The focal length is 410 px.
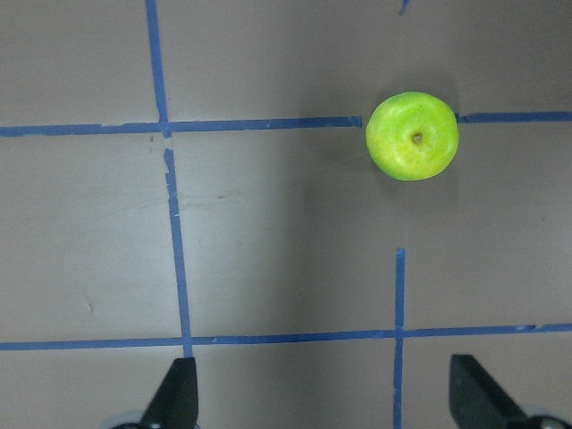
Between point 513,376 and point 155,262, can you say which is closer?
point 155,262

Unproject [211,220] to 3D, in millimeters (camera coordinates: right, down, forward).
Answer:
(-81, 4, 436)

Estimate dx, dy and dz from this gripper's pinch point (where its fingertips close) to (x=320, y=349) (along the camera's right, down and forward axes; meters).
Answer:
(0.024, 0.094, 0.312)

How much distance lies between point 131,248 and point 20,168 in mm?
136

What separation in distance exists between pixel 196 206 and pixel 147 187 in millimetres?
52

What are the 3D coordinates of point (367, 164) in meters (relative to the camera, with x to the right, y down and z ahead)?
(0.082, -0.054, 0.426)

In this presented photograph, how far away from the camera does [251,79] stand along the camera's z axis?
15.94 inches

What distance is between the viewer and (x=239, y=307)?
1.507 ft

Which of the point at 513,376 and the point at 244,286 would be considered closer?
the point at 244,286

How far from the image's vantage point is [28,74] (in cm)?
40.0

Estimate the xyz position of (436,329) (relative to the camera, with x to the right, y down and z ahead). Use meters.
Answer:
(0.168, 0.128, 0.469)

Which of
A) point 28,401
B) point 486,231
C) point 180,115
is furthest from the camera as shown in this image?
point 28,401

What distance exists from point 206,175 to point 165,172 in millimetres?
42

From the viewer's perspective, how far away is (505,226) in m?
0.443

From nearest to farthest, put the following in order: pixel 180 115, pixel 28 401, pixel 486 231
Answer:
1. pixel 180 115
2. pixel 486 231
3. pixel 28 401

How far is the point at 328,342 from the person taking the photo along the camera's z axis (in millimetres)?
471

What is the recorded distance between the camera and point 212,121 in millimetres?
413

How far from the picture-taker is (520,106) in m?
0.415

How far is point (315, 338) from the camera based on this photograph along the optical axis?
46.9 centimetres

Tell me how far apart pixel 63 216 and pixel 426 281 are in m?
0.394

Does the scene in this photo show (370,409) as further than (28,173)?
Yes

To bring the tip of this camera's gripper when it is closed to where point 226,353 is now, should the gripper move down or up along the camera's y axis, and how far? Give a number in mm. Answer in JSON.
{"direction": "down", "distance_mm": 99}

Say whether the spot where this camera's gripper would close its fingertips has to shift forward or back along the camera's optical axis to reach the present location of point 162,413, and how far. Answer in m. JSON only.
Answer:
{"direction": "back", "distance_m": 0.049}

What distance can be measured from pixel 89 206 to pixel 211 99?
0.553 ft

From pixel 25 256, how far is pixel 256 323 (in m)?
0.258

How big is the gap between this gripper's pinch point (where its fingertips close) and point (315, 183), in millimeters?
285

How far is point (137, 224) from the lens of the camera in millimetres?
436
